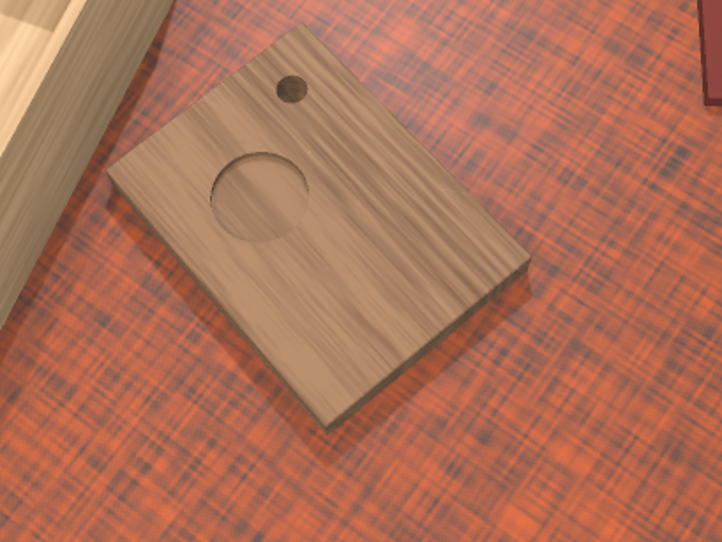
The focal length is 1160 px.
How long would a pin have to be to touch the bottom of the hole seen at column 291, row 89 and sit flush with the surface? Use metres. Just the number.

0.012

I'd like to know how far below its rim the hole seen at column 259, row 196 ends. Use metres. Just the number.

0.003

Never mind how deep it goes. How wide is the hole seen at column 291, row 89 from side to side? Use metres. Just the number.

0.011

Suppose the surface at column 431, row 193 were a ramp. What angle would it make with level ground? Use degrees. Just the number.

0

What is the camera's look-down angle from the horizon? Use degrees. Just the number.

69

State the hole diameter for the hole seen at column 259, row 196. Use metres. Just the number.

0.034

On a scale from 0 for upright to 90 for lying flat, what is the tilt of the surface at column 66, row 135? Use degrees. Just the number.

0

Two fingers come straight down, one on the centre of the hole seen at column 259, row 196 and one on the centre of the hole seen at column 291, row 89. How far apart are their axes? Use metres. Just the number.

0.043

